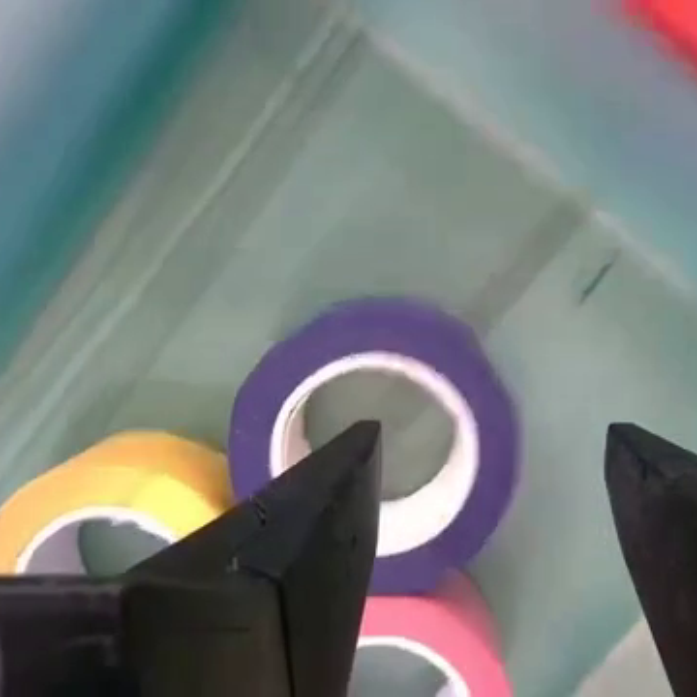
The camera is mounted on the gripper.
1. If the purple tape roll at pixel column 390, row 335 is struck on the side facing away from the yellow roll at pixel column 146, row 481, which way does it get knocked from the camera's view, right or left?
left
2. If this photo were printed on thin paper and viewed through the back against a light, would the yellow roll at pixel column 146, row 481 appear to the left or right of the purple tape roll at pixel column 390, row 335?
right
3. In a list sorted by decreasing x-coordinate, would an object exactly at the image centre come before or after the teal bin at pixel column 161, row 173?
before
